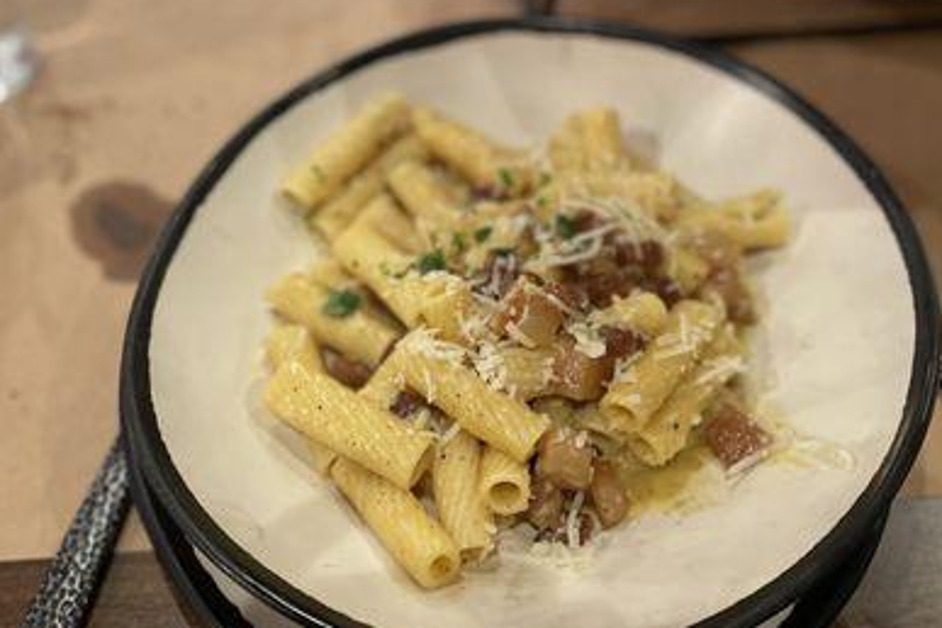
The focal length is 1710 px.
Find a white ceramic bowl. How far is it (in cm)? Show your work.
Pixel: (641, 563)
Endpoints: (130, 424), (933, 322)
Span in pixels = √((933 - 130)² + (424 - 322)²) = 809 px
Actual span ≈ 25.0 cm
Distance = focal length · actual span / span in pixels = 1710 · 25.0 / 809 = 52.8 cm
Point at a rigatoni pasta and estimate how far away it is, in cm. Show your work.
Pixel: (512, 329)
Endpoints: (268, 339), (755, 320)
Span in pixels = √((755 - 268)² + (339 - 320)²) = 487 px
Actual span ≈ 15.2 cm
Distance = focal length · actual span / span in pixels = 1710 · 15.2 / 487 = 53.4 cm
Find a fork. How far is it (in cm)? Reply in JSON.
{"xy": [59, 607], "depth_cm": 52.9}
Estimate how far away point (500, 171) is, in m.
0.59
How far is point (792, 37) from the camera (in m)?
0.73
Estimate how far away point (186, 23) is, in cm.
75.1
